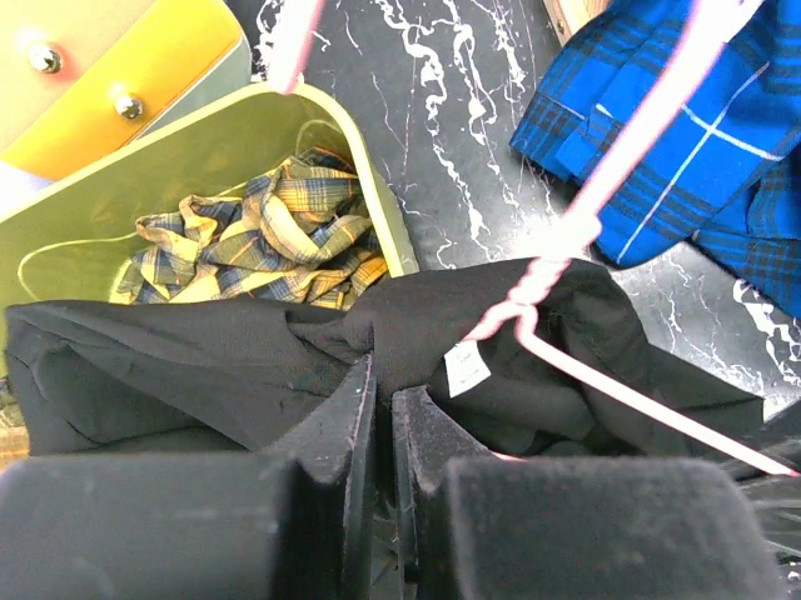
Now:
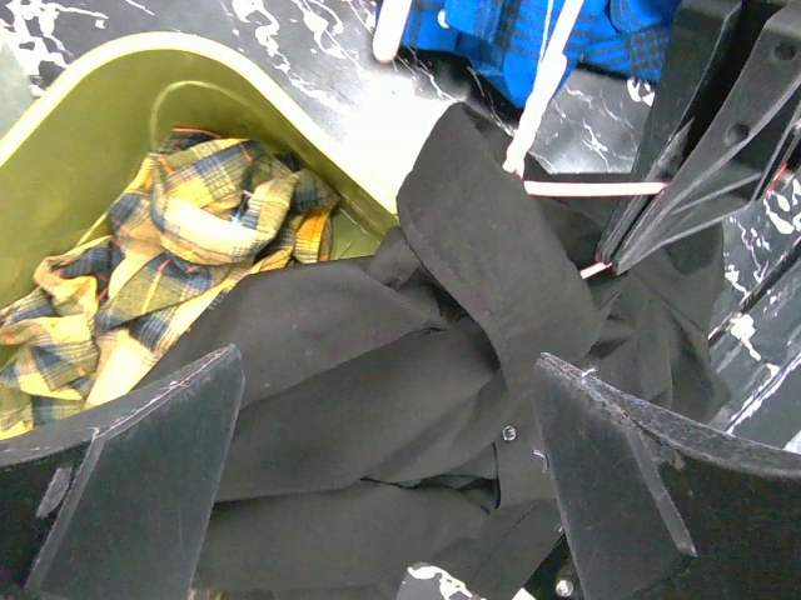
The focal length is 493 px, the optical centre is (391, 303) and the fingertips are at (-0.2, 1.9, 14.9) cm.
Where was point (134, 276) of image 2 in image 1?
[236, 235]
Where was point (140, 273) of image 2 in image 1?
[241, 235]
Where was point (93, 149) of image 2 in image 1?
[261, 135]
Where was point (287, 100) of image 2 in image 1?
[368, 169]
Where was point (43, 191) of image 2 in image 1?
[218, 147]
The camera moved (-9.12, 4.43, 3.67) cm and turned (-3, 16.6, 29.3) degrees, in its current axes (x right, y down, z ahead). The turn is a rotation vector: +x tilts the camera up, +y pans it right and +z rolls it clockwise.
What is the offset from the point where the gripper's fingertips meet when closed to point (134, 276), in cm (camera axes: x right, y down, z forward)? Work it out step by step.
Same point in image 1: (236, 235)
Lens distortion: small
With the camera's turn undone = (236, 235) rotated by (3, -16.6, -29.3) degrees = (39, 335)
Parallax in x = 39 - 134 = -95 px
Pixels from centre = 39 - 391 = -352 px
Depth = (focal length * move right - pixels from centre * move ahead) / parallax = (493 * (-9.12) - (-352) * 3.67) / (-95) = (-4496.16 - (-1291.84)) / (-95) = -3204.32 / (-95) = 33.7 cm
Right of the camera: about -17.7 cm
Down from the camera: about -1.8 cm
From the fingertips = (right, down, depth) - fingertips = (-17.7, -1.8, 33.7) - (-0.2, 1.9, 14.9) = (-17.5, -3.7, 18.8) cm
Between the fingers? no
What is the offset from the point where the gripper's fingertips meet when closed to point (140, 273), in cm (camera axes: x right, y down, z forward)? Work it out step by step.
Same point in image 1: (241, 235)
Lens distortion: small
With the camera's turn undone = (241, 235) rotated by (3, -16.6, -29.3) degrees = (45, 332)
Parallax in x = 45 - 140 = -95 px
Pixels from centre = 45 - 391 = -346 px
Depth = (focal length * move right - pixels from centre * move ahead) / parallax = (493 * (-9.12) - (-346) * 3.67) / (-95) = (-4496.16 - (-1269.82)) / (-95) = -3226.34 / (-95) = 34.0 cm
Right of the camera: about -17.5 cm
Down from the camera: about -2.1 cm
From the fingertips = (right, down, depth) - fingertips = (-17.5, -2.1, 34.0) - (-0.2, 1.9, 14.9) = (-17.3, -4.0, 19.1) cm
Between the fingers? no
